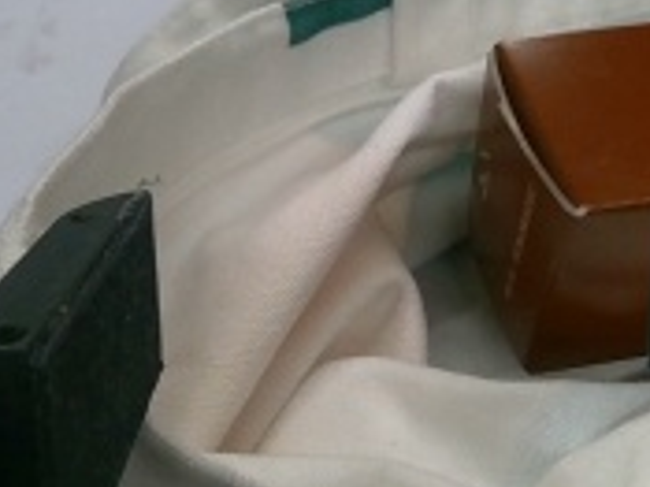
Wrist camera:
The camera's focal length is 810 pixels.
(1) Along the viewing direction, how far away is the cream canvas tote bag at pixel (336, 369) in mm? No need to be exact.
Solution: It's 167 millimeters away.
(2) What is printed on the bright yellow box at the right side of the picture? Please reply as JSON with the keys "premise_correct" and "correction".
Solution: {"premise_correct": false, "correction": "The box at the right is brown, not bright yellow, and the faint marks on its side are too blurry to read."}
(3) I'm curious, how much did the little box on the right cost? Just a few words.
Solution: Can't tell from the photo.
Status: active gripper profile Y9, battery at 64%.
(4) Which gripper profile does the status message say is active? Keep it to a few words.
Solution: Profile Y9
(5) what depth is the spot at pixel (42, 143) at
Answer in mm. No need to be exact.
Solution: 262 millimeters or so.
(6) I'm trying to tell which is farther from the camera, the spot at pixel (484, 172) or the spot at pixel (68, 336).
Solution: The farther one is the spot at pixel (484, 172).
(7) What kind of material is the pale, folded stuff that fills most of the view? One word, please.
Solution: Fabric
